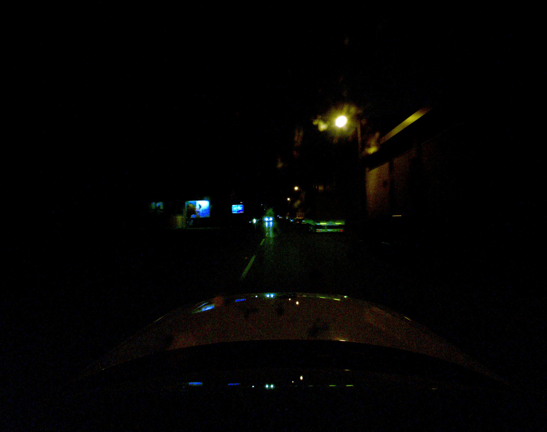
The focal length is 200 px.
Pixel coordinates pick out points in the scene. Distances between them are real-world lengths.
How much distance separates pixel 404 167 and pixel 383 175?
3069 mm

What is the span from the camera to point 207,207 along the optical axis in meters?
31.6

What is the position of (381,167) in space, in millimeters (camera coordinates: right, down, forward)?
(9560, -4335, 18858)

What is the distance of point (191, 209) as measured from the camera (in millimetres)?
31561

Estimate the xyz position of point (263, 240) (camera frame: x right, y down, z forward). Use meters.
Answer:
(-0.85, 1.59, 12.94)

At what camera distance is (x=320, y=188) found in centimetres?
4498

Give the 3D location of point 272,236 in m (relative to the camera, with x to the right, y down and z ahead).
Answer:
(-0.33, 1.62, 15.37)

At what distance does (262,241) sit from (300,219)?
23.9m

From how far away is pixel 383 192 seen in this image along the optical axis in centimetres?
1854

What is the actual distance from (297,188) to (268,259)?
54363 millimetres

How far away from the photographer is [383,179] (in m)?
18.6

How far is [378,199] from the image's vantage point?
19539 mm

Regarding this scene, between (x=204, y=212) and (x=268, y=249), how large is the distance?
2486 cm

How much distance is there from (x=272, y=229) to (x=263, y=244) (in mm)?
13542

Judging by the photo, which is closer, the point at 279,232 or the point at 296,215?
the point at 279,232

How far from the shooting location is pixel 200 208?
31574 mm

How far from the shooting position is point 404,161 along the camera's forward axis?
15432mm

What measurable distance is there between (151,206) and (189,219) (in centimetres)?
1030

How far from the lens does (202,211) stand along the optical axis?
31537 millimetres
